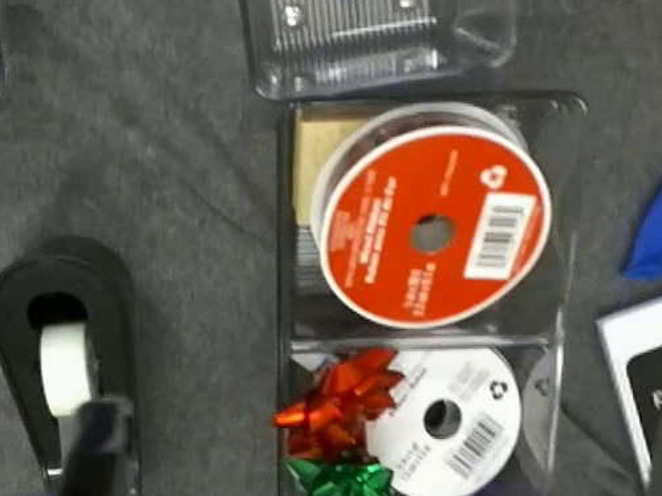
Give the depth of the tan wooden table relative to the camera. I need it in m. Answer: not in this picture
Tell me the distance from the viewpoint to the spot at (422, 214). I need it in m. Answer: 0.424
